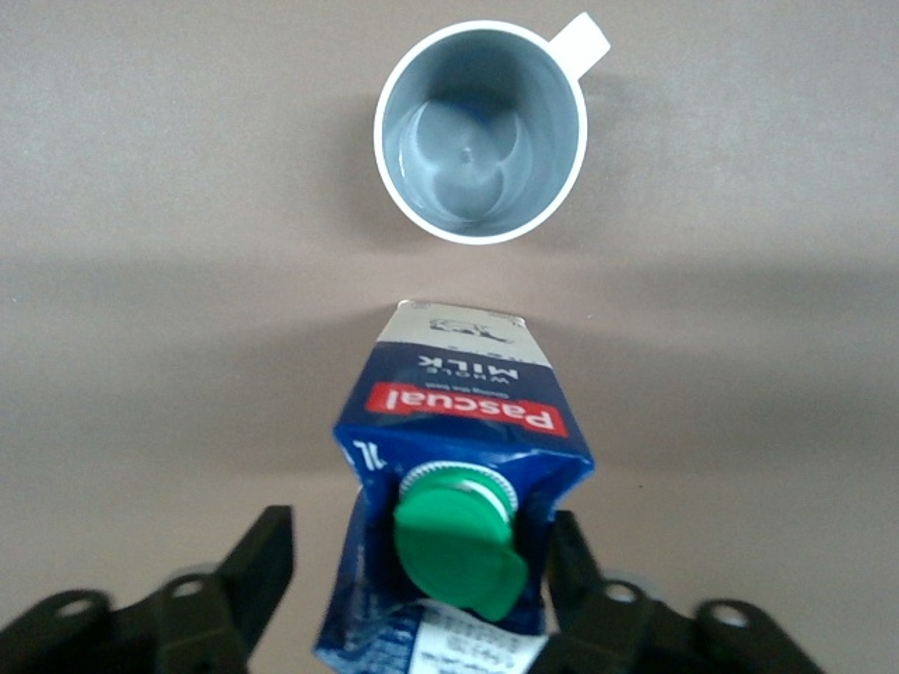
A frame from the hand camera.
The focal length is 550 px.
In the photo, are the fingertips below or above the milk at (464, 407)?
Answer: below
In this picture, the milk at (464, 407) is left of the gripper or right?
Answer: right
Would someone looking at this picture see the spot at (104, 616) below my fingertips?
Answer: yes
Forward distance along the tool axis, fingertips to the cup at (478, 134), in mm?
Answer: 146 mm
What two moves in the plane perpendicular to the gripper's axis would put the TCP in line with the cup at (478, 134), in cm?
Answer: right: 2.3 cm / up: 16.4 cm
